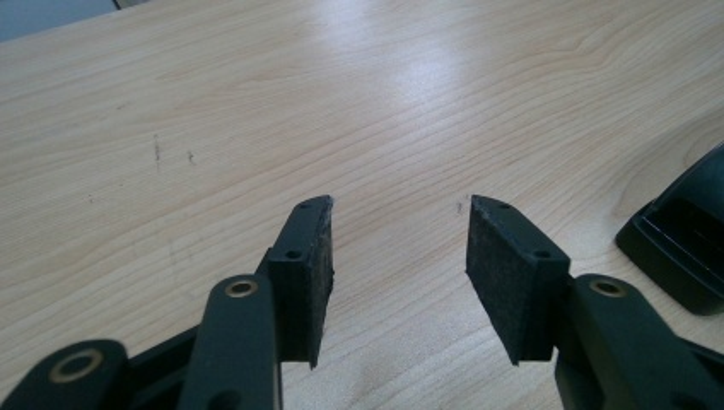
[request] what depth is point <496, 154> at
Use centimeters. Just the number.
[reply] 21.9
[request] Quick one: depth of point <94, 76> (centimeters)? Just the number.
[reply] 32.6
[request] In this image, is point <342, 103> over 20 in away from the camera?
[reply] No.
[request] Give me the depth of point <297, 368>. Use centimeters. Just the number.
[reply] 15.4
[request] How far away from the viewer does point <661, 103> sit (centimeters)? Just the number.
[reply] 23.2
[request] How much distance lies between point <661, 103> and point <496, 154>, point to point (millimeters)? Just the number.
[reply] 116
